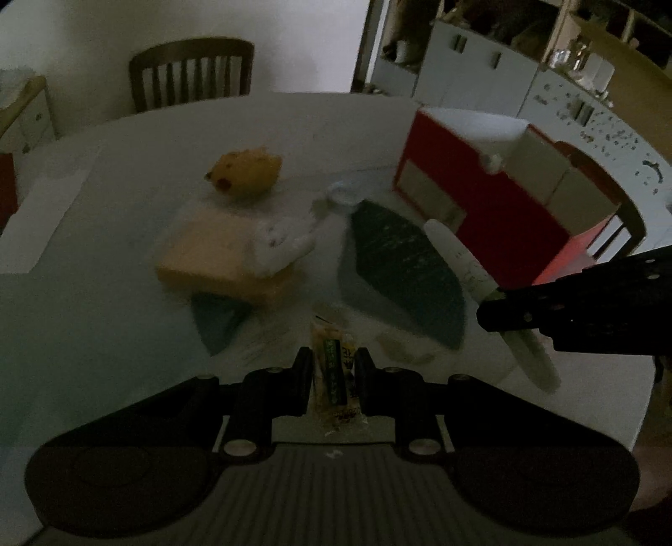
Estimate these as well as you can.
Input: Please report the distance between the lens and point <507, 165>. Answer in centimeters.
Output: 46.5
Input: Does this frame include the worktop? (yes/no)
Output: Yes
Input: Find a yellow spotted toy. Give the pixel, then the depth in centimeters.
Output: <243, 172>, 27.8 centimetres
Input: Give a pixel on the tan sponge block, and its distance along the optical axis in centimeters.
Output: <227, 256>, 23.5 centimetres
